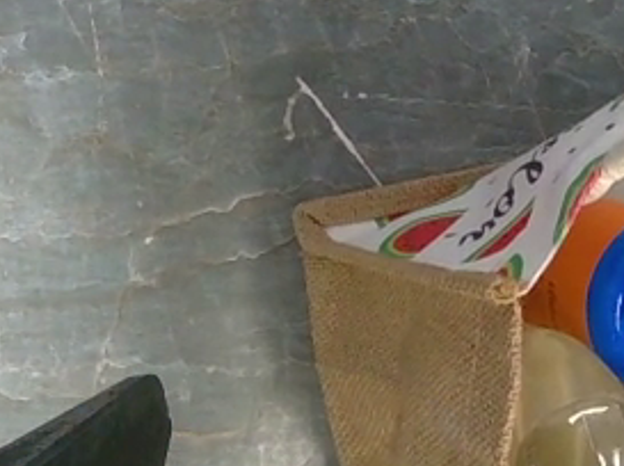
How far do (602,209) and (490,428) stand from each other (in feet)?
0.295

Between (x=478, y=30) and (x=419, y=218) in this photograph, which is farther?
(x=478, y=30)

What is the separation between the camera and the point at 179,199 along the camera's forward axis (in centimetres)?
36.1

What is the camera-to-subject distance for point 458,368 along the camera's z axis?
0.846ft

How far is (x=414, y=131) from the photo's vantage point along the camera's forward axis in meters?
0.379

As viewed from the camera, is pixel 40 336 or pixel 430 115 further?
pixel 430 115

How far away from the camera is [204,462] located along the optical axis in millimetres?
379

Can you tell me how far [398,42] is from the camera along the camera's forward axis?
372mm

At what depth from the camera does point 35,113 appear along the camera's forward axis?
34.4cm

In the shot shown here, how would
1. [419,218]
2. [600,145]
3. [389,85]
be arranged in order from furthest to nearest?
1. [389,85]
2. [419,218]
3. [600,145]

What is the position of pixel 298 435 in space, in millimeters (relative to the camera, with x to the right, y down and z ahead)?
(-5, 88, 387)

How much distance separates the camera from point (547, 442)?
24.0 cm

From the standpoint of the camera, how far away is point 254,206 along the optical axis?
1.208 ft

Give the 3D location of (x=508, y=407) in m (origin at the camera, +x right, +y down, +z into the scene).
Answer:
(0.053, 0.047, 0.233)

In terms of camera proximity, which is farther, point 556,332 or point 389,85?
point 389,85

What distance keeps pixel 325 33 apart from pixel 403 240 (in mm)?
95

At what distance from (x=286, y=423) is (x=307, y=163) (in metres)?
0.112

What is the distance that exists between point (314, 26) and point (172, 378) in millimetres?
153

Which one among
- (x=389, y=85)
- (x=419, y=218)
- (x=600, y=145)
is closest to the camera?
(x=600, y=145)

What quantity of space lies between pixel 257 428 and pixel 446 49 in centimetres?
18.0

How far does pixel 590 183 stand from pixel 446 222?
0.096m

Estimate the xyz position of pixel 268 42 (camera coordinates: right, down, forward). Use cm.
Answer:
(-1.6, -7.5, 36.0)

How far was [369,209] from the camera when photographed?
37.4 centimetres
